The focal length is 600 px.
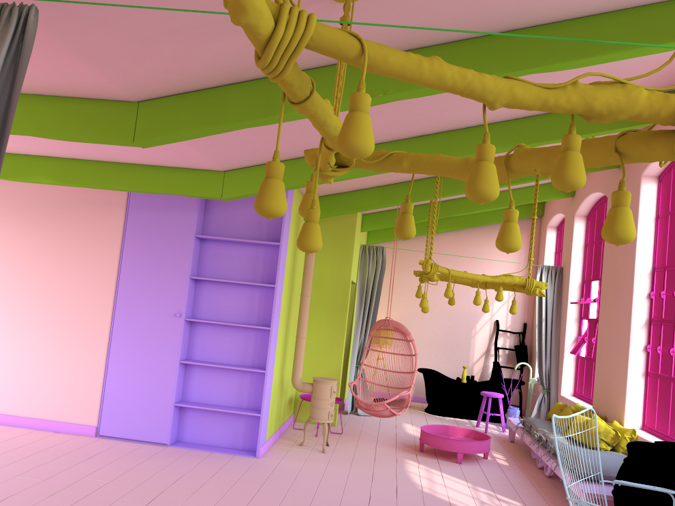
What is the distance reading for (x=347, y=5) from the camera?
2.92 meters

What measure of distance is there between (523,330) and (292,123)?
8.15m

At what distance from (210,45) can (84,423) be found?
196 inches

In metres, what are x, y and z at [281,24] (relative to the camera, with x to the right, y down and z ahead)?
(-0.14, -0.59, 1.55)

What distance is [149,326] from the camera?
672cm

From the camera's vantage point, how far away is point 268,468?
20.3ft

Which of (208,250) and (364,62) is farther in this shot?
(208,250)

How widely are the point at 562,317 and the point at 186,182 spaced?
6470 millimetres

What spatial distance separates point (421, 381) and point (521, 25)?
29.2ft

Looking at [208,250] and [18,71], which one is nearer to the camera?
[18,71]

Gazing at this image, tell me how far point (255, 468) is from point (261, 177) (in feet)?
9.64

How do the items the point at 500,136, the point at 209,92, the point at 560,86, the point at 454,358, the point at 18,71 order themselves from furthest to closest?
1. the point at 454,358
2. the point at 500,136
3. the point at 209,92
4. the point at 18,71
5. the point at 560,86

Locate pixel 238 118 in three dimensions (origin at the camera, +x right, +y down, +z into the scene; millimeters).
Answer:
(-638, -871, 3909)

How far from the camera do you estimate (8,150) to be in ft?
20.0

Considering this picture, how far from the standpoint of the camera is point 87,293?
6848 mm

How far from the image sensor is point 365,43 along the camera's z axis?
5.32 ft

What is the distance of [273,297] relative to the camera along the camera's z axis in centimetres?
688

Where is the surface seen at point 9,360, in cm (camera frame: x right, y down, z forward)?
(-373, 122, 686)

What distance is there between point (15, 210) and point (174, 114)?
4.09 metres

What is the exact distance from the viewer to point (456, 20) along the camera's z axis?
3.55 meters

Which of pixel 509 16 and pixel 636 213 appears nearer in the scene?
pixel 509 16

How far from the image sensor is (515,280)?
7168 millimetres

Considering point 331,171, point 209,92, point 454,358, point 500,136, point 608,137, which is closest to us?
point 608,137
